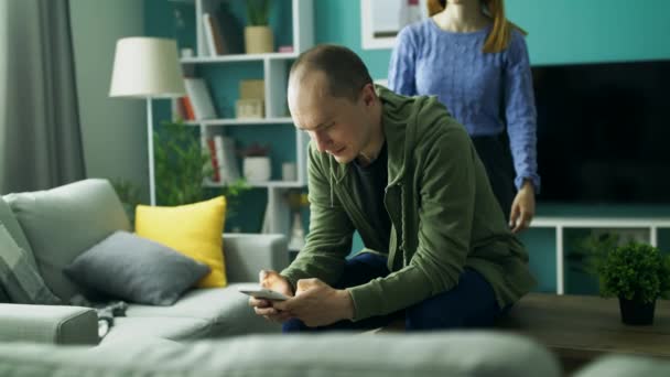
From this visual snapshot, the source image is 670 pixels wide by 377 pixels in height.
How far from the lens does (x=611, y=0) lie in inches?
165

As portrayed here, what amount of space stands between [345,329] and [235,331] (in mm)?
923

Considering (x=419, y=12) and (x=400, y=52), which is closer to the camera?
(x=400, y=52)

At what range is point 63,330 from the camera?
1.90 m

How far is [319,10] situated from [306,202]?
1.12 metres

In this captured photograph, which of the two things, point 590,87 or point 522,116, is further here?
point 590,87

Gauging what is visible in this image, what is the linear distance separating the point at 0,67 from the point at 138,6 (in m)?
1.40

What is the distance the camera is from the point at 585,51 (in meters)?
4.25

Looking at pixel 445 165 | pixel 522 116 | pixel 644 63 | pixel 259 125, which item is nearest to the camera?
pixel 445 165

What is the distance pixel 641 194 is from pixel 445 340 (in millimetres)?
3941

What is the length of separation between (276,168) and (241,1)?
1012 millimetres

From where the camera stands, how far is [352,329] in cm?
194

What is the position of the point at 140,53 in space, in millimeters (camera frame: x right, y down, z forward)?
(-910, -631, 3787)

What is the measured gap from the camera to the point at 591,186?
4219 millimetres

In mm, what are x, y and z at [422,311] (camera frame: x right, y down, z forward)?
(194, 271, 1789)

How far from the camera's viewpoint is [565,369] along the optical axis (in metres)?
1.69

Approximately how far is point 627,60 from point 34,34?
2.94 meters

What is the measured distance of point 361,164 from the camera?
1.95 metres

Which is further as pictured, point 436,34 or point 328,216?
point 436,34

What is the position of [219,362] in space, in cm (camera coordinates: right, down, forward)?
(-7, 11, 52)

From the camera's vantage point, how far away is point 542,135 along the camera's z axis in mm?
4254

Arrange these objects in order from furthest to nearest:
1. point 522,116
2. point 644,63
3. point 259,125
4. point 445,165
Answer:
point 259,125 → point 644,63 → point 522,116 → point 445,165

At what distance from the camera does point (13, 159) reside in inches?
147
